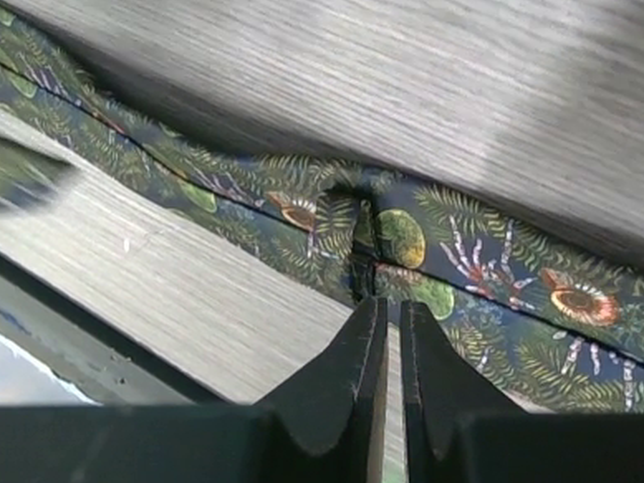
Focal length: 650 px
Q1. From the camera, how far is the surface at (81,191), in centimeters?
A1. 30.9cm

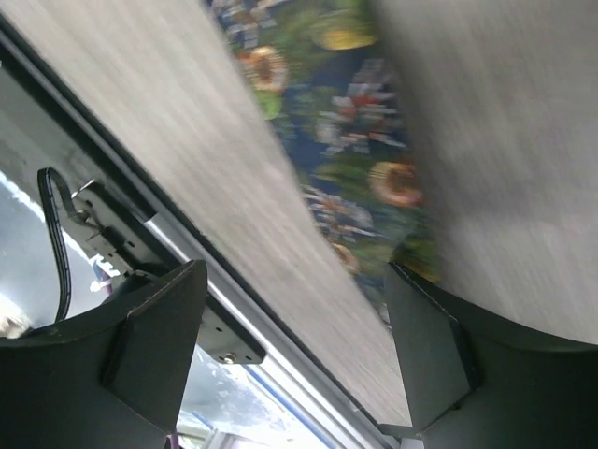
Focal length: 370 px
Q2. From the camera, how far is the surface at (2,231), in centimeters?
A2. 36.8cm

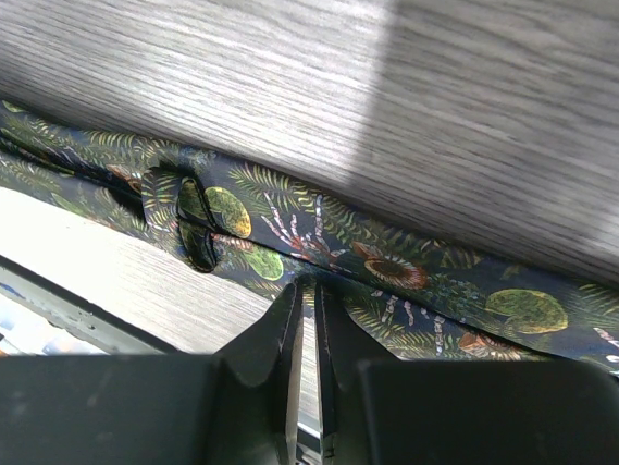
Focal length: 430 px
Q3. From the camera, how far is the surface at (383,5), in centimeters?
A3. 7.5cm

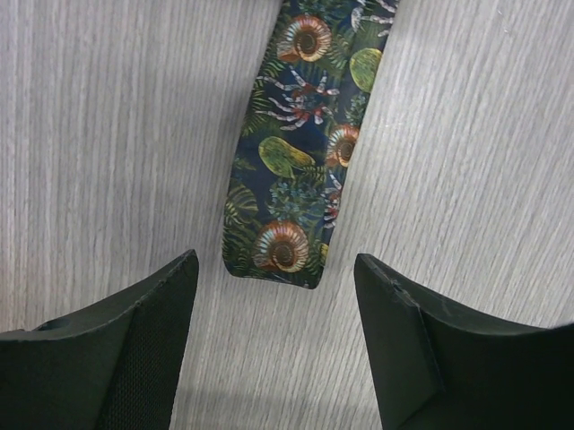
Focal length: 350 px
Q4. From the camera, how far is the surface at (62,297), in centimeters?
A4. 18.3cm

